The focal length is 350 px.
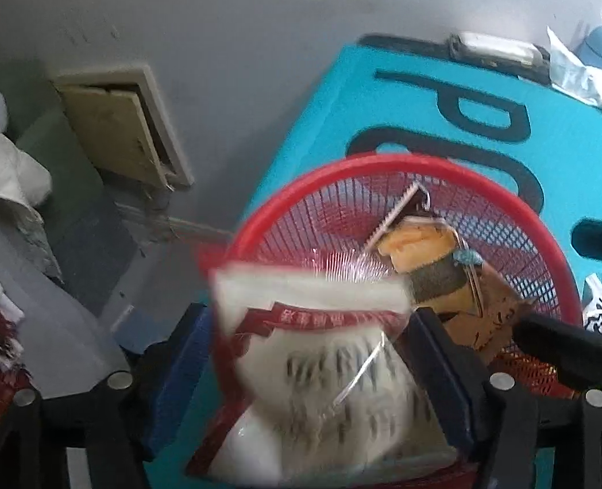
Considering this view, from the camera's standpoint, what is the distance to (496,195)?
0.571ft

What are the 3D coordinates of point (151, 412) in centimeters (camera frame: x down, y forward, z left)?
(3.8, 6.8, 3.3)

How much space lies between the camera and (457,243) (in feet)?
0.575

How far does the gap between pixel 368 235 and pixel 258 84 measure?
1.564 ft

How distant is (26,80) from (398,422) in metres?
1.041

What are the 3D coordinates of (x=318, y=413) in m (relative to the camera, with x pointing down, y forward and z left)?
(0.048, 0.092, -0.005)

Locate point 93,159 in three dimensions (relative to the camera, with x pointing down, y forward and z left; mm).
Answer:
(-238, 884, 608)

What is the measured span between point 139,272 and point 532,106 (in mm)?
1173

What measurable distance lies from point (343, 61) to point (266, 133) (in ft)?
1.127

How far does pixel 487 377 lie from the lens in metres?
0.076

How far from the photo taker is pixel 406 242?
19.1cm

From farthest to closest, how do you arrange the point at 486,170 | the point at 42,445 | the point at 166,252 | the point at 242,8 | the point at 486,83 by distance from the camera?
the point at 166,252, the point at 242,8, the point at 486,83, the point at 486,170, the point at 42,445

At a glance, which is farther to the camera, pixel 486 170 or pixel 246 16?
pixel 246 16

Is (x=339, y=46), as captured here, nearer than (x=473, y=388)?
No

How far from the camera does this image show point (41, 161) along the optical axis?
640mm

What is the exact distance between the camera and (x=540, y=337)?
0.093 m

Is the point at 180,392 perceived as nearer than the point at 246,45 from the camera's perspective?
Yes

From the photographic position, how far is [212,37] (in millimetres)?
524

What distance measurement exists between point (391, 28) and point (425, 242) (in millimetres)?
396

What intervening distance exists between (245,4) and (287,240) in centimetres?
46.2

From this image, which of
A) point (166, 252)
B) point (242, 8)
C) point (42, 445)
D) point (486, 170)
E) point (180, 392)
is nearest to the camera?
point (42, 445)

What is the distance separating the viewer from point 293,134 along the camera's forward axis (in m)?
0.291

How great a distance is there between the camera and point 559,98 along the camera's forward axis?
12.30 inches
